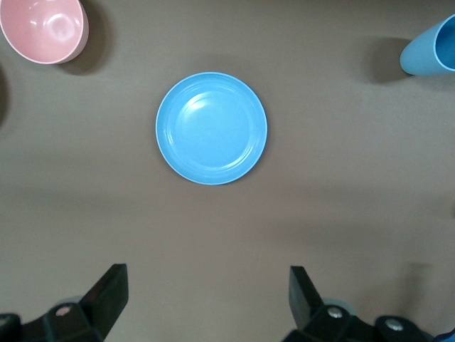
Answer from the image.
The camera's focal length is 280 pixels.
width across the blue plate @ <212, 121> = 20 centimetres
